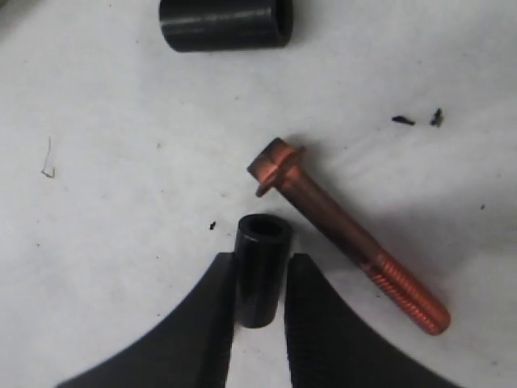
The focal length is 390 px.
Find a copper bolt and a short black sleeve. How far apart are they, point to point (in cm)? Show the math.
Copper bolt: pixel (347, 242), depth ~ 11.4 cm
Short black sleeve: pixel (263, 242), depth ~ 11.0 cm
Difference across the image ~ 2.4 cm
Depth difference = 11.4 - 11.0 = 0.4 cm
Straight-line distance = sqrt(difference across the image**2 + depth difference**2) = sqrt(2.4**2 + 0.4**2) = 2.4 cm
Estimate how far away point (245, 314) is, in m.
0.121
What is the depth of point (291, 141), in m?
0.126
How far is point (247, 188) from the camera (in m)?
0.137
